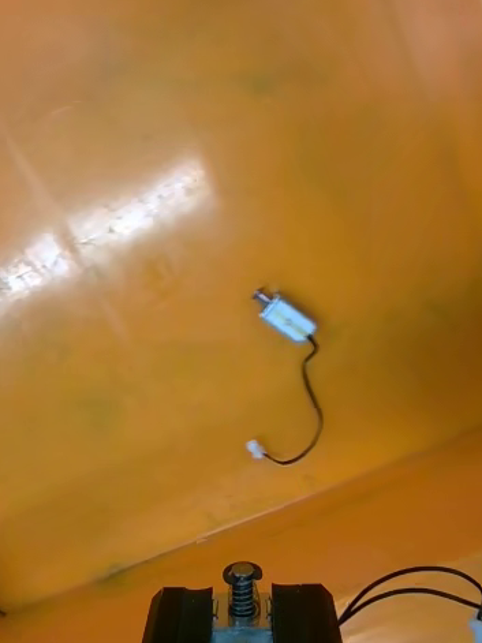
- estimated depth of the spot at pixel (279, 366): 23.3 centimetres.
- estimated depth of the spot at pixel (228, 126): 21.0 centimetres.
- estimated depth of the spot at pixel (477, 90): 16.5 centimetres.
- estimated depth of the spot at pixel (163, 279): 22.8 centimetres.
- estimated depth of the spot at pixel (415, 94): 20.1 centimetres.
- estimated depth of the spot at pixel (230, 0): 20.0 centimetres.
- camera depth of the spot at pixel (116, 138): 21.5 centimetres.
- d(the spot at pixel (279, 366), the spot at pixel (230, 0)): 14.1 centimetres.
